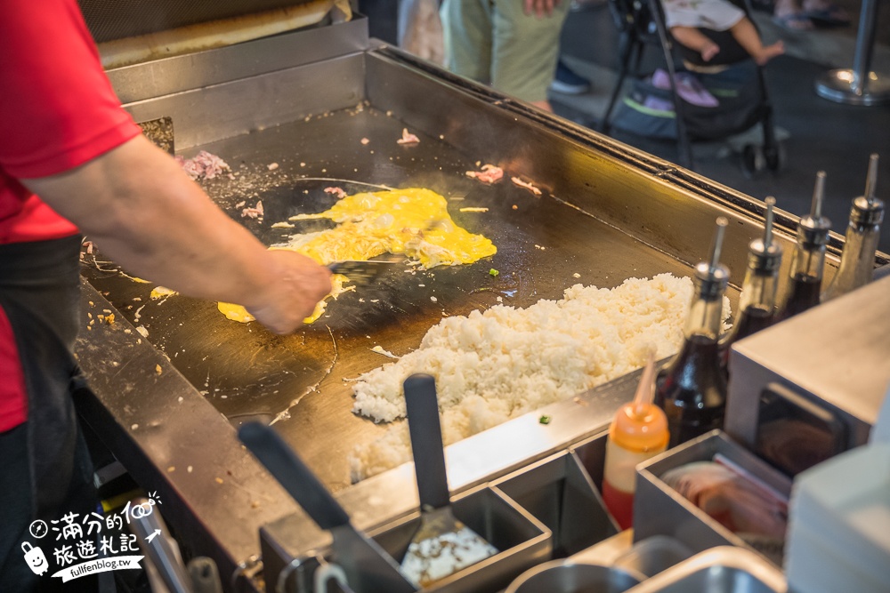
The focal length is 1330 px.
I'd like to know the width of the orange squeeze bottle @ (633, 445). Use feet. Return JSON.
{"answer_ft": 0.2}
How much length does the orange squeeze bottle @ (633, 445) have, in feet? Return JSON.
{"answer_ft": 0.5}
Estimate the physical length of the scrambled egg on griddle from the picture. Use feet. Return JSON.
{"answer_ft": 1.4}
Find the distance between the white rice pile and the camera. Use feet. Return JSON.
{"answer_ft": 5.2}
